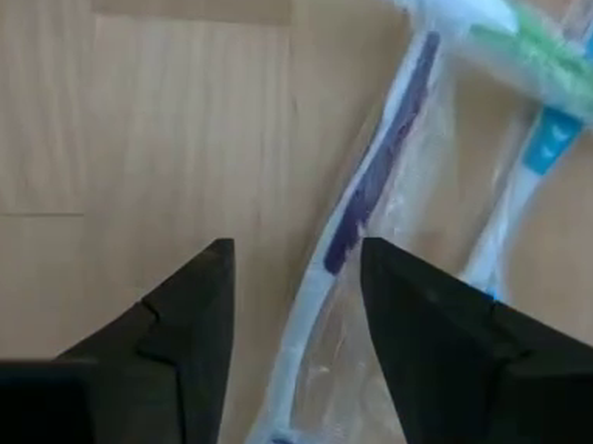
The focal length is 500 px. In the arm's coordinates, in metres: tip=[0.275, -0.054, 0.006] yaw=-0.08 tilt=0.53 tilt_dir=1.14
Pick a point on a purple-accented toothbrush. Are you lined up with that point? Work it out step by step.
Purple-accented toothbrush: at (370, 202)
Going straight down, the gripper lands at: (284, 255)
Offset right in the image ≈ 0.022 m
Offset up in the image ≈ 0.013 m
Image right, in the arm's axes = (cos(yaw), sin(yaw)) = (cos(-0.08), sin(-0.08)) = (0.997, -0.080)
Image up, in the arm's axes = (-sin(yaw), cos(yaw)) = (0.080, 0.997)
Move = offset right × image right + offset up × image up = 0.022 × (0.997, -0.080) + 0.013 × (0.080, 0.997) = (0.023, 0.011) m
New position = tip + move = (0.275, -0.054) + (0.023, 0.011) = (0.298, -0.043) m
Distance to move = √(0.023² + 0.011²) = 0.025 m
Lined up (within 0.02 m)? 0.025 ≥ 0.02, so no
